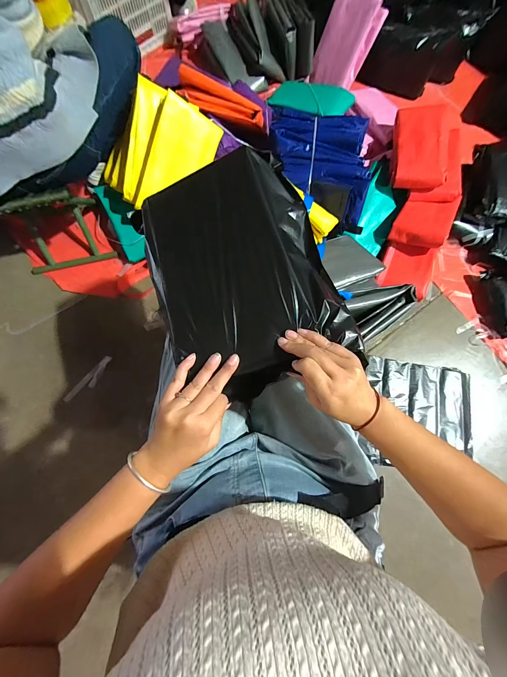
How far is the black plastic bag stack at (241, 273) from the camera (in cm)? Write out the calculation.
Endpoints: (191, 174), (279, 377)
True span ≈ 29.6 cm
Span in pixels = √((279 - 191)² + (377 - 174)²) = 221 px
Focal length ≈ 270 px
Distance = focal length × true span / span in pixels = 270 × 29.6 / 221 = 36.2 cm
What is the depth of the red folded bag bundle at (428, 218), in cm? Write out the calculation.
Endpoints: (388, 239), (460, 197)
True span ≈ 28.8 cm
Span in pixels = √((460 - 388)² + (239 - 197)²) = 83 px
Distance = focal length × true span / span in pixels = 270 × 28.8 / 83 = 93.7 cm
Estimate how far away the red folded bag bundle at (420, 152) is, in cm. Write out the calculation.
Endpoints: (423, 105), (417, 190)
True span ≈ 29.4 cm
Span in pixels = √((423 - 417)² + (190 - 105)²) = 85 px
Distance = focal length × true span / span in pixels = 270 × 29.4 / 85 = 93.4 cm
